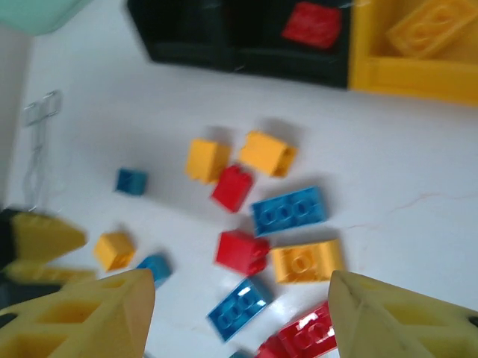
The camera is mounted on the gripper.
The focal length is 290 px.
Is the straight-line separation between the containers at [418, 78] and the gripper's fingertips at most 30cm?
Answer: yep
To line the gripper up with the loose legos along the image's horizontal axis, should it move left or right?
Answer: right
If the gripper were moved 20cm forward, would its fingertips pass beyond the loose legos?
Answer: yep
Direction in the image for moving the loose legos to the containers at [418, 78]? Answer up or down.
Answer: up
